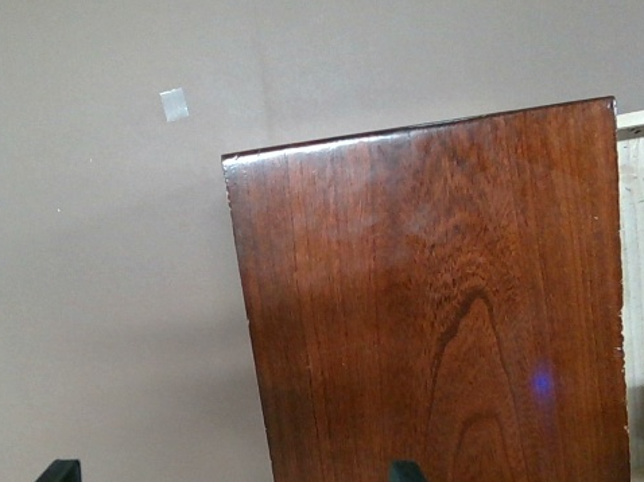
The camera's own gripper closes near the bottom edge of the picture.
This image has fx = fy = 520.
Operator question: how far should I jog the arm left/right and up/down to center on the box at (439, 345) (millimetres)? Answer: 128 to the right, 3 up
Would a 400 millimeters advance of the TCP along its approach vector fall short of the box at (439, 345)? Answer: no
